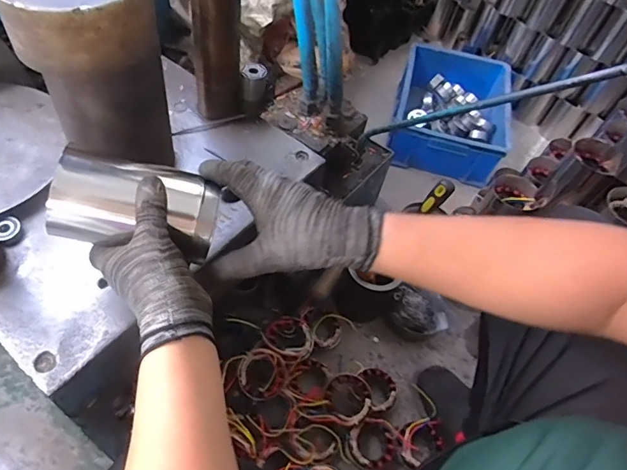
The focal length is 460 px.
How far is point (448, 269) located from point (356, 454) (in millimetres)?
533

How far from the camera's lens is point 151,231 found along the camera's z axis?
384mm

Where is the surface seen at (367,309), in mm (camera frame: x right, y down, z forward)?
(114, 161, 1027)

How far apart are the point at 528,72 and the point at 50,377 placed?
61.57 inches

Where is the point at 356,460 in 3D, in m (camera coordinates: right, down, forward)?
(0.072, 0.397, 0.836)

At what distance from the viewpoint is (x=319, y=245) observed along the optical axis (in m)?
0.429

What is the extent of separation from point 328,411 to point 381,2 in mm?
1301

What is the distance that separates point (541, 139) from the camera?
4.873ft

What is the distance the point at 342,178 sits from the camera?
36.55 inches

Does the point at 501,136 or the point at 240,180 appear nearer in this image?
the point at 240,180

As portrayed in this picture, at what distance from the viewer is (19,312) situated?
476 millimetres

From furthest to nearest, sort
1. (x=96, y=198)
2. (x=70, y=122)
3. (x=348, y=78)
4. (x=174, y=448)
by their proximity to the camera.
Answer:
(x=348, y=78)
(x=70, y=122)
(x=96, y=198)
(x=174, y=448)

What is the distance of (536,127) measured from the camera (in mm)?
1531

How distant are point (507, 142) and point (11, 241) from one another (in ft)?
3.746

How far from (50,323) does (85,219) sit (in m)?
0.145

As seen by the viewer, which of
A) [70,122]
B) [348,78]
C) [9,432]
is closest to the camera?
[70,122]

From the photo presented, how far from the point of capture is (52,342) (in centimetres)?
46.4

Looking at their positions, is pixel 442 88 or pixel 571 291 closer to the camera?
pixel 571 291

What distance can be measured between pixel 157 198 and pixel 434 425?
27.73 inches

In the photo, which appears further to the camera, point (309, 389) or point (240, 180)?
point (309, 389)

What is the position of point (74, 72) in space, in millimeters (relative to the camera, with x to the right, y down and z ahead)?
(-234, -160, 432)

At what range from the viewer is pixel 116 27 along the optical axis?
417 mm

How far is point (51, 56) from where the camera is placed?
0.416 metres
